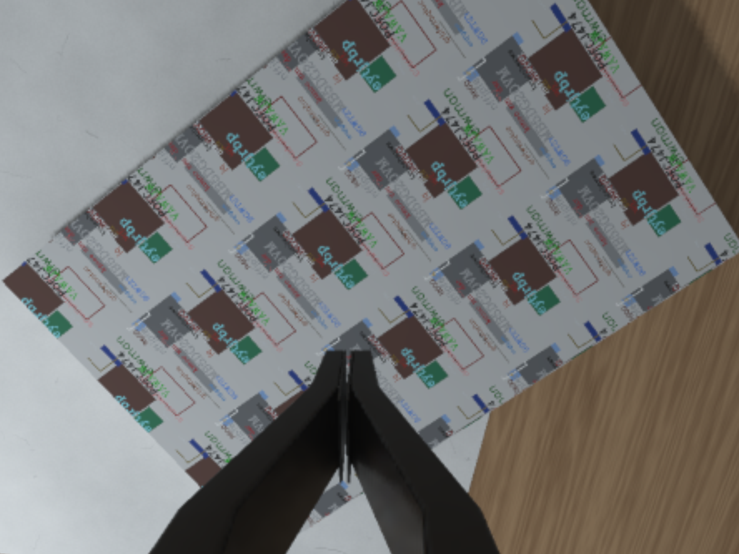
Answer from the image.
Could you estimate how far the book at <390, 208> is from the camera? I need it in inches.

9.6 inches.

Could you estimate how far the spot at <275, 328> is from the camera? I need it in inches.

10.2 inches.

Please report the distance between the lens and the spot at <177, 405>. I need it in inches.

10.7 inches.

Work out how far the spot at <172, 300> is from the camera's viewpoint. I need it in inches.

10.1 inches.

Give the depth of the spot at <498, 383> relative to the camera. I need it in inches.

10.4 inches.

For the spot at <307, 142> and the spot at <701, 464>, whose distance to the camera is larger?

The spot at <701, 464>.

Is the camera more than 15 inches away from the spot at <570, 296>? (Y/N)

N.

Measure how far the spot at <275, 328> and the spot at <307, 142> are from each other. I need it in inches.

2.8 inches.

